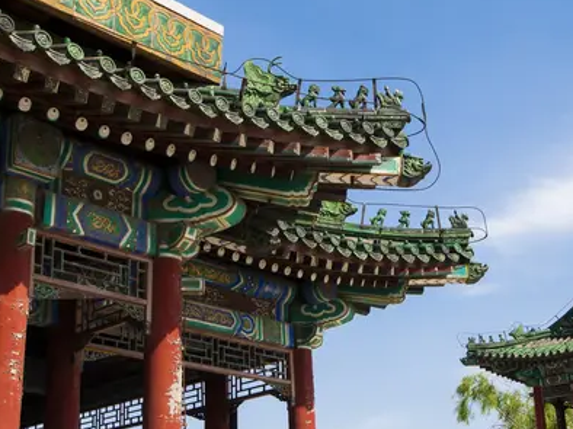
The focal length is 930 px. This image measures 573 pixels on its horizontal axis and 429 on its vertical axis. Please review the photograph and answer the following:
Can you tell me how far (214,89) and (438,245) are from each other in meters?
5.34

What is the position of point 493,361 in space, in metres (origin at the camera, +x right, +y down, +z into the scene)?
(6.71, 4.75, 29.80)

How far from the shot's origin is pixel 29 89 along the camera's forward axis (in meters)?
9.36

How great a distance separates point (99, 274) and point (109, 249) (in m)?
0.50

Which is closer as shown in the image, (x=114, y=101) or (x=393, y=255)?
(x=114, y=101)

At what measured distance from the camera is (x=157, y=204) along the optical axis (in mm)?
11318

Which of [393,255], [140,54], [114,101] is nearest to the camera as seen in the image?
[114,101]

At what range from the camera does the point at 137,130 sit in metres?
10.3

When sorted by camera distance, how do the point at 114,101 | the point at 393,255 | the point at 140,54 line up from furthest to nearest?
1. the point at 393,255
2. the point at 140,54
3. the point at 114,101

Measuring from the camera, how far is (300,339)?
1470 cm

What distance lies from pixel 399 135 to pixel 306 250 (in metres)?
3.14

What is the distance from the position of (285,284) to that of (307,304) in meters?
0.50

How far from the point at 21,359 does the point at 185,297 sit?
425 centimetres

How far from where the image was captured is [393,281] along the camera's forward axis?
1518 cm

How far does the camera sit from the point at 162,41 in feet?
38.8

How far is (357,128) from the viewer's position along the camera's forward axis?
36.4ft

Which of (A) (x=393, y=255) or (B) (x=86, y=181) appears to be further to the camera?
(A) (x=393, y=255)

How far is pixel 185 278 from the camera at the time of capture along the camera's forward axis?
41.1 feet

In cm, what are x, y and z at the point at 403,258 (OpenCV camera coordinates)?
(183, 68, 1445)

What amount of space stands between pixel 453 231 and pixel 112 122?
6.84m

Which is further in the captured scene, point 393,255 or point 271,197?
point 393,255

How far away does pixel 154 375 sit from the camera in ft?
34.8

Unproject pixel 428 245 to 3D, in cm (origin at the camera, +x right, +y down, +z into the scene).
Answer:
(228, 49, 1488)
